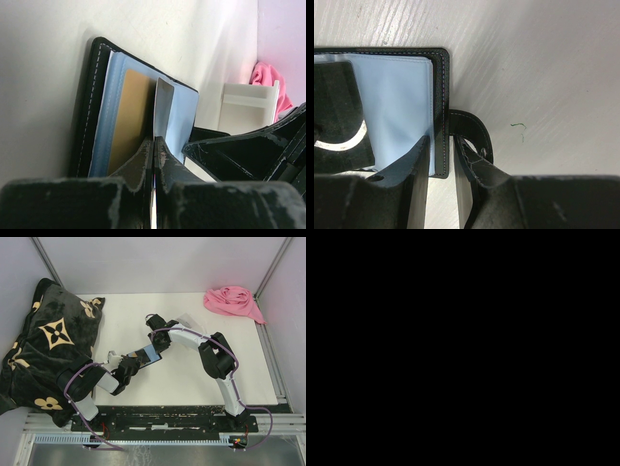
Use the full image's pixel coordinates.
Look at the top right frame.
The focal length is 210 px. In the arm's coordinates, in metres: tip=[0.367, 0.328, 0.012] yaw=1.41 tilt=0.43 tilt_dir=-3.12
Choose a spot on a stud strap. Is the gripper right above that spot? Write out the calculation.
Stud strap: at (475, 136)
Spot straight below the gripper: (441, 136)
Gap right in the picture ≈ 0.025 m
Gap up in the picture ≈ 0.001 m
Picture right, in the arm's axes = (cos(yaw), sin(yaw)) = (cos(1.41), sin(1.41)) = (0.160, 0.987)
Picture up, in the arm's axes = (-sin(yaw), cos(yaw)) = (-0.987, 0.160)
Move = gap right × picture right + gap up × picture up = 0.025 × (0.160, 0.987) + 0.001 × (-0.987, 0.160) = (0.003, 0.025) m
Target = tip + move = (0.367, 0.328) + (0.003, 0.025) = (0.370, 0.353) m
Distance to move = √(0.003² + 0.025²) = 0.025 m
Lined up (within 0.02 m)? 0.025 ≥ 0.02, so no
